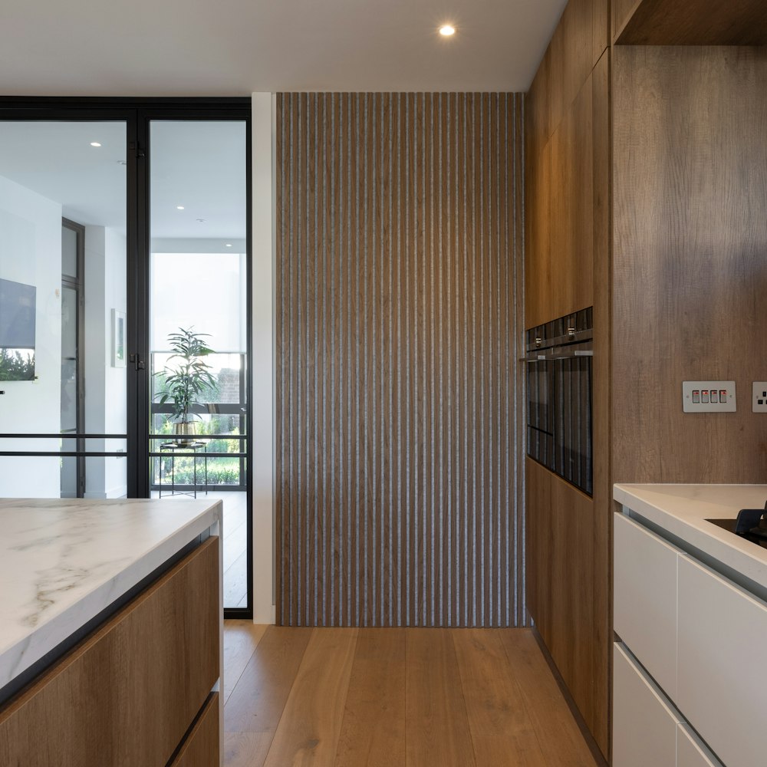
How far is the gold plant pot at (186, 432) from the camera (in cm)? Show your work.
Opposite edges: (185, 421), (185, 448)
Physical span ≈ 13.5 cm
Apparent span = 448 - 421 = 27 px
Focal length ≈ 610 px
Depth = focal length × physical span / apparent span = 610 × 13.5 / 27 = 305.0 cm
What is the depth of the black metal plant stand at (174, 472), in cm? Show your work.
Opposite edges: (192, 439), (192, 497)
Physical span ≈ 29.3 cm
Apparent span = 497 - 439 = 58 px
Depth = focal length × physical span / apparent span = 610 × 29.3 / 58 = 308.2 cm
